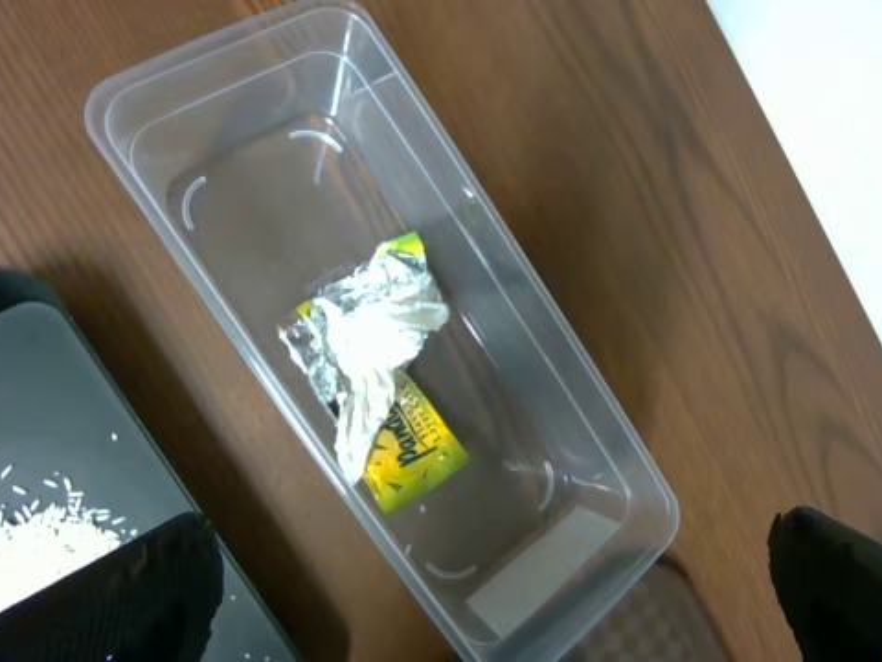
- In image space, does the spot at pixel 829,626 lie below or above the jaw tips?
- Below
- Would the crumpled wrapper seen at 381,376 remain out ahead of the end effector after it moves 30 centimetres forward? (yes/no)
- No
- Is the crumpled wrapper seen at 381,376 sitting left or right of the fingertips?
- Left
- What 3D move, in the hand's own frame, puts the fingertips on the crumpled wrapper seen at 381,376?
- Left: 5.7 centimetres; down: 8.7 centimetres; forward: 20.0 centimetres
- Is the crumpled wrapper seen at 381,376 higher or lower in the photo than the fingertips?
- Higher
